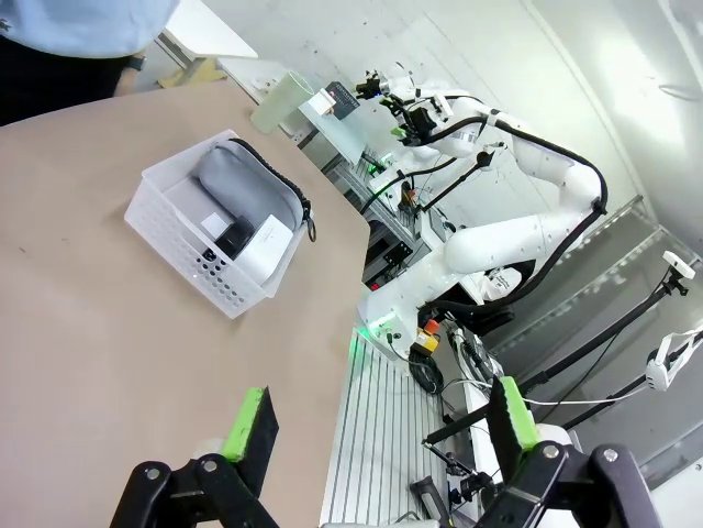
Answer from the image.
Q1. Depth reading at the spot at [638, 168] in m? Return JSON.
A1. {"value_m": 2.86}

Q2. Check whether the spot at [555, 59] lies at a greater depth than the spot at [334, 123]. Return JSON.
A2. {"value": true}

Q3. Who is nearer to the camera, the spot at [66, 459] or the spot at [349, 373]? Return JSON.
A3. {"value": "spot at [66, 459]"}

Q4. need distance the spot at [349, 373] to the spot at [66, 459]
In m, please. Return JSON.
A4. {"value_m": 0.69}

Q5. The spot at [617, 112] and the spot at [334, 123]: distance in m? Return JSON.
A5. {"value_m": 2.36}

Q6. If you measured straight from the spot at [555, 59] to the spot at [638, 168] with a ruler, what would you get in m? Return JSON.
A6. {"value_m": 1.25}

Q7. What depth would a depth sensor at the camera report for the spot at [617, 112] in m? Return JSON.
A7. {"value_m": 2.55}

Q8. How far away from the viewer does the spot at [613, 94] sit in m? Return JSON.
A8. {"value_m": 2.41}

